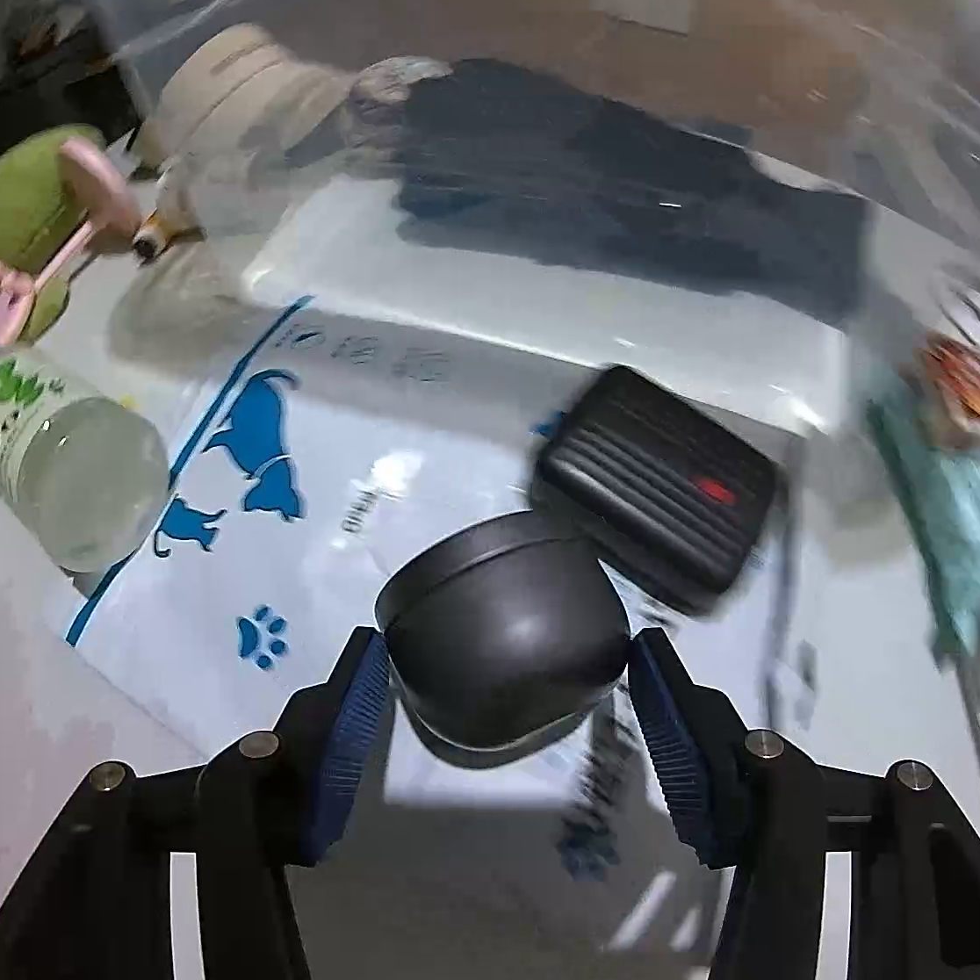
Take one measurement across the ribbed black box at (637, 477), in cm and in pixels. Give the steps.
Real size: about 7.6 cm
Endpoints: (554, 422), (753, 555)
Apparent size = sqrt((753 - 554)^2 + (555 - 422)^2) = 239 px
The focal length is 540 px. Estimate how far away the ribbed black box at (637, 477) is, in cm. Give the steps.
Depth = focal length * real size / apparent size = 540 * 7.6 / 239 = 17.2 cm
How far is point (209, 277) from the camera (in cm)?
26.0
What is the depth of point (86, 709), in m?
0.151
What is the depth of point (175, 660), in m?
0.163
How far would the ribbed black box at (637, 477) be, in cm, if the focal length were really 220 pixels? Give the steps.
Depth = focal length * real size / apparent size = 220 * 7.6 / 239 = 7.0 cm
